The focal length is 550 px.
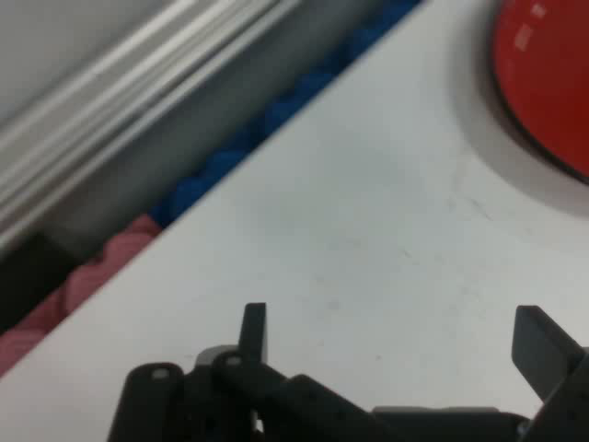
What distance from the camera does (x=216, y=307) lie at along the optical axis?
1.277ft

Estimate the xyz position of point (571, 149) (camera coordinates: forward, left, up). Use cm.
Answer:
(40.5, -19.9, 5.1)

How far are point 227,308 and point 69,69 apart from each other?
0.205 metres

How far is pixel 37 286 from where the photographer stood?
471 millimetres

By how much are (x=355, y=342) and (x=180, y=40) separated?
26.4 centimetres

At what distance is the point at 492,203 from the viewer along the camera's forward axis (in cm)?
41.0

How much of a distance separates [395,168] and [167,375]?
326 mm

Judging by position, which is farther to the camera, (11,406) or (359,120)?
(359,120)

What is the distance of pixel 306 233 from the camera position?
15.97 inches

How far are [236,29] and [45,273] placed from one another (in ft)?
0.853

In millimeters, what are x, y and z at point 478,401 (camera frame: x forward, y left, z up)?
(365, -119, -118)

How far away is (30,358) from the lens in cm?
38.1

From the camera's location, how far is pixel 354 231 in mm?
405

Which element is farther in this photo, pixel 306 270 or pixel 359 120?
pixel 359 120

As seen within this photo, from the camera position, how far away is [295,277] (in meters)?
0.395

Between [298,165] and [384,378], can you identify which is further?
[298,165]

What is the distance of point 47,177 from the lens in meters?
0.413

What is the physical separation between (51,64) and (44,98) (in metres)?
0.024

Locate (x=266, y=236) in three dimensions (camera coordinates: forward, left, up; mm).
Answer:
(406, 21, -12)

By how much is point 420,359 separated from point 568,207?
0.516 ft

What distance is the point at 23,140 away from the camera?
0.396m
